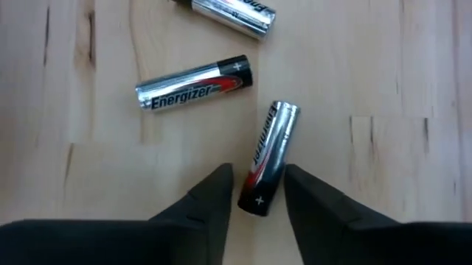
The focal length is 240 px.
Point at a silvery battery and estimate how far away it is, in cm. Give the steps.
Position in the image: (268, 150)
Edge pixels: (251, 212), (288, 103)
Apparent size = sqrt((288 - 251)^2 + (212 - 103)^2) = 115 px
Real size: about 4.7 cm
Distance = focal length * real size / apparent size = 240 * 4.7 / 115 = 9.8 cm
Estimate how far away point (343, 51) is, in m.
0.111
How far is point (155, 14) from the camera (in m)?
0.110
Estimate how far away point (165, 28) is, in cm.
10.9
